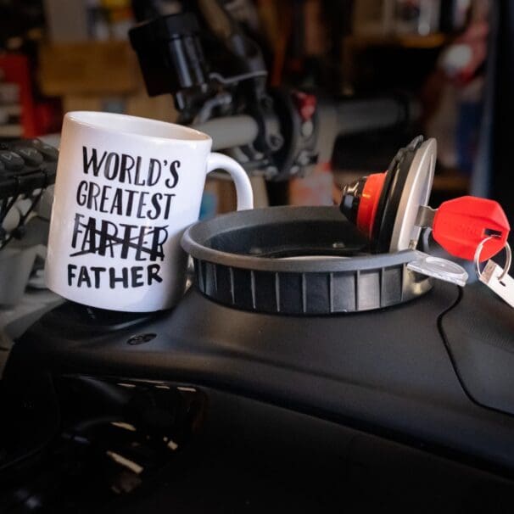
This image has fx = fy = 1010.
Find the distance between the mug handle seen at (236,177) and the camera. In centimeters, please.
59.6cm
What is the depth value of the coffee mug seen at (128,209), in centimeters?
51.6cm
